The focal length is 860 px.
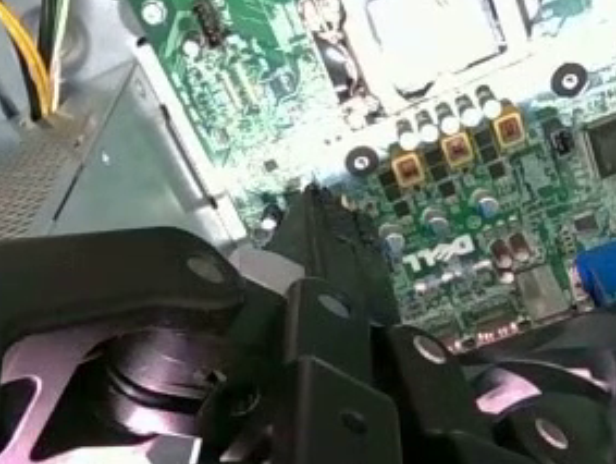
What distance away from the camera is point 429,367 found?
0.403 ft

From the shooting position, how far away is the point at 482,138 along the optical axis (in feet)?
1.015

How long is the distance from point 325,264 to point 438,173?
18.3 centimetres

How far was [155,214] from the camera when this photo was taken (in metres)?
0.263

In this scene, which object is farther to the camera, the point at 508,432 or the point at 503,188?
the point at 503,188

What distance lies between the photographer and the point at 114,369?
0.360ft

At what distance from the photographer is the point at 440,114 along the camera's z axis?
30.3 centimetres

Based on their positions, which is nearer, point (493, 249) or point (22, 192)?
point (22, 192)

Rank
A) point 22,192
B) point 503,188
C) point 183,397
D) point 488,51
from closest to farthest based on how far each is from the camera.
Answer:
point 183,397, point 22,192, point 488,51, point 503,188

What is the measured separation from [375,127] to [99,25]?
3.98 inches

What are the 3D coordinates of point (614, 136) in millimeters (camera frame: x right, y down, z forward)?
(106, -33, 307)

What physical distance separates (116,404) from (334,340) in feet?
0.097

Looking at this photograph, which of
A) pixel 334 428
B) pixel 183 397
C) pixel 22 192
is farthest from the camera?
pixel 22 192

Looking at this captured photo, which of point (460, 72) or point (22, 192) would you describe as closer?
point (22, 192)

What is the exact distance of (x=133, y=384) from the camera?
0.363ft

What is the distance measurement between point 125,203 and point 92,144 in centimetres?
1.8

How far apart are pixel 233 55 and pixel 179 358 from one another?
198 millimetres

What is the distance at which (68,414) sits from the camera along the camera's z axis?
0.106 m

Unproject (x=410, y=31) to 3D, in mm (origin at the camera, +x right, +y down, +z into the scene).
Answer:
(33, -64, 285)

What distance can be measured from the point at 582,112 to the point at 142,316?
0.238 m

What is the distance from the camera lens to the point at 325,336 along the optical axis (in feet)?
0.370

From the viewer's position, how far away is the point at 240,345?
0.371 ft

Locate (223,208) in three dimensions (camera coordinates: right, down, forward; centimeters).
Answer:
(-3.3, -0.9, 32.9)
